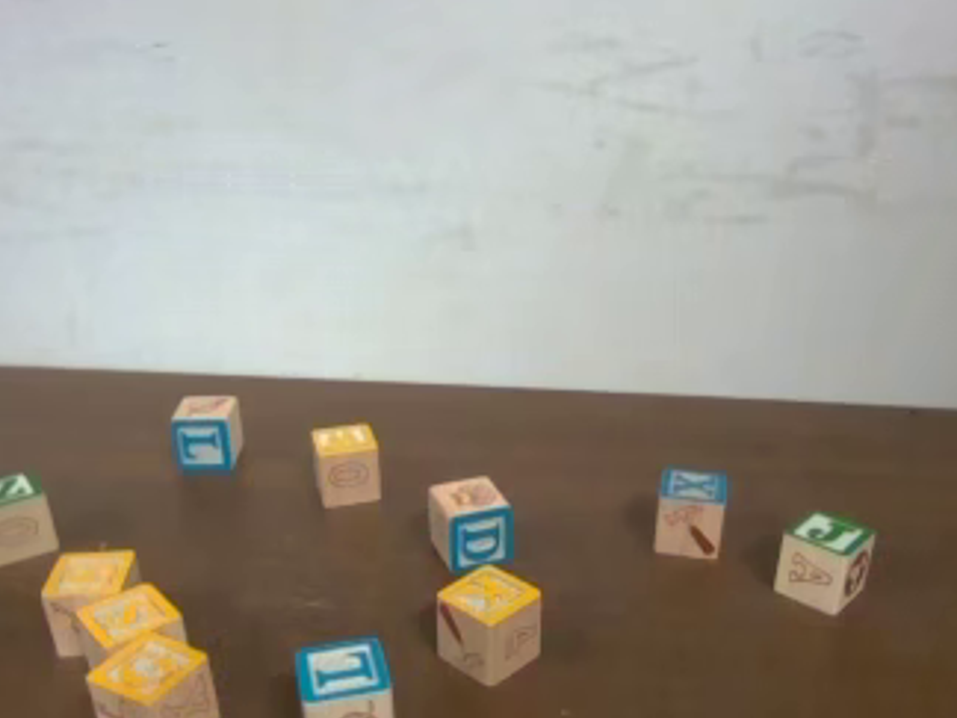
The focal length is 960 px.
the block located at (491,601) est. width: 39 mm
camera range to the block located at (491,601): 369 mm
